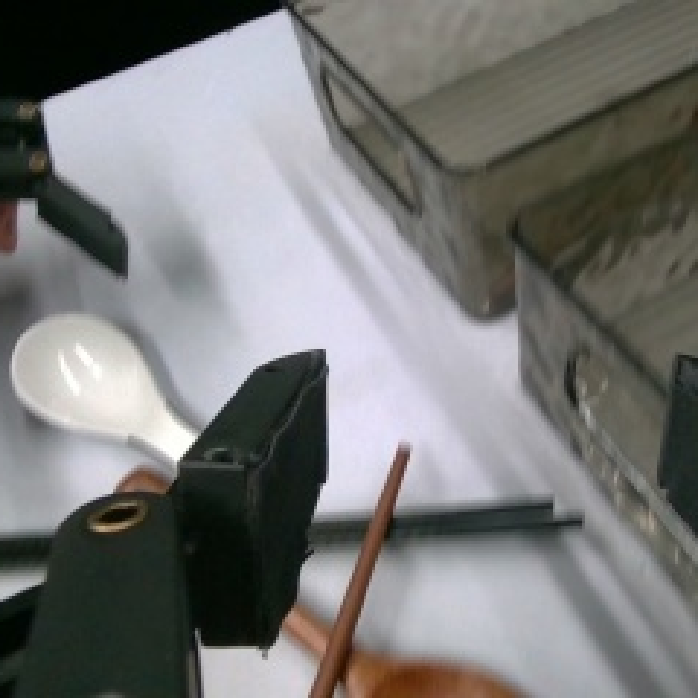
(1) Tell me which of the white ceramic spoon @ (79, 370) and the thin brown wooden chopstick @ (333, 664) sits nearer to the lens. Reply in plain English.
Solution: Between the thin brown wooden chopstick @ (333, 664) and the white ceramic spoon @ (79, 370), the nearer to the camera turns out to be the thin brown wooden chopstick.
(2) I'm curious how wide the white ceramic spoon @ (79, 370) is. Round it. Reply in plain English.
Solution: To fit around the white ceramic spoon @ (79, 370), the fingers should spread 4 cm.
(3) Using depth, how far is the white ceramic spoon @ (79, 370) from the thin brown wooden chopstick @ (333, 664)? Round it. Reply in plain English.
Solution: The Euclidean distance from the white ceramic spoon @ (79, 370) to the thin brown wooden chopstick @ (333, 664) measures 15 cm.
